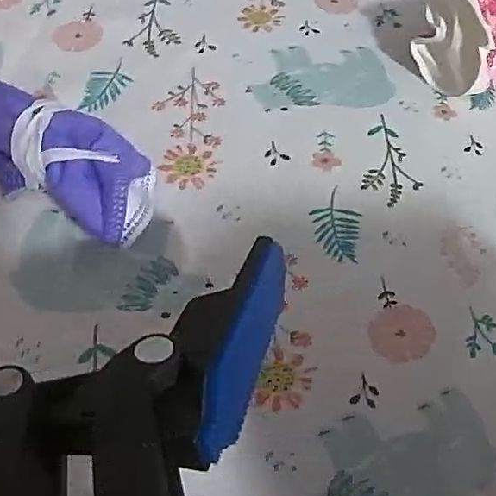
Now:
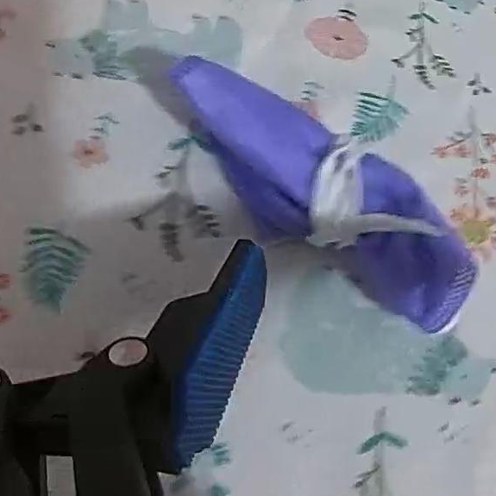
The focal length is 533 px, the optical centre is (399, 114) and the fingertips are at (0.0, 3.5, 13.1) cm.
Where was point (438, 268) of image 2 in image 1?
[106, 186]
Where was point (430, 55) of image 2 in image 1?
[159, 30]
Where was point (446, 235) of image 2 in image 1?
[125, 162]
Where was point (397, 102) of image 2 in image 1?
[122, 73]
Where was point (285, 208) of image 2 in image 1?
[5, 164]
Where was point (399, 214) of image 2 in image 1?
[75, 147]
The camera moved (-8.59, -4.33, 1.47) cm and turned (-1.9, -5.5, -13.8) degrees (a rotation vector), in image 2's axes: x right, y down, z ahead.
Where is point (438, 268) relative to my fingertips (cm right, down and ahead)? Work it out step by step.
Same point in image 1: (106, 186)
Lens distortion: too large to triangulate
Depth by eye ≈ 13.3 cm
Right of the camera ≈ 1.0 cm
Down from the camera ≈ 4.0 cm
Offset = (right, down, depth) - fingertips = (1.0, 4.0, 13.3) - (0.0, 3.5, 13.1) = (1.0, 0.5, 0.2) cm
If I closed now, would that point be between the fingertips? yes
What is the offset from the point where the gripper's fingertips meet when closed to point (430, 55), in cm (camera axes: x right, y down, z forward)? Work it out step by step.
Same point in image 1: (159, 30)
Lens distortion: too large to triangulate
Depth by eye ≈ 21.2 cm
Right of the camera = (x - centre x) · depth / focal length = (430 - 399) · 21.2 / 533 = 1.2 cm
Down from the camera = (y - centre y) · depth / focal length = (55 - 114) · 21.2 / 533 = -2.3 cm
Offset = (right, down, depth) - fingertips = (1.2, -2.3, 21.2) - (0.0, 3.5, 13.1) = (1.2, -5.8, 8.1) cm
If I closed now, would that point be between the fingertips? no
